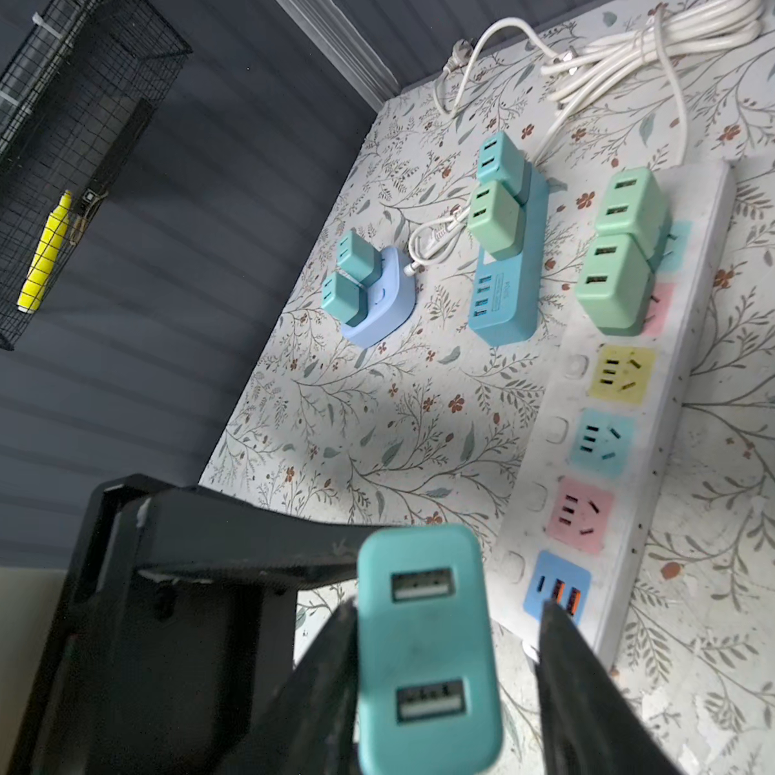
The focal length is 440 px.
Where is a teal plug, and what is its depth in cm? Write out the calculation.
Location: (427, 701)
Edge pixels: (358, 650), (492, 649)
Apparent span = √((492 − 358)² + (650 − 649)²) = 134 px
Actual span ≈ 2.5 cm
Distance = focal length × actual span / apparent span = 440 × 2.5 / 134 = 8.2 cm
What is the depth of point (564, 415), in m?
0.281
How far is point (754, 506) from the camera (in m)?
0.224
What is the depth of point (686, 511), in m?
0.243
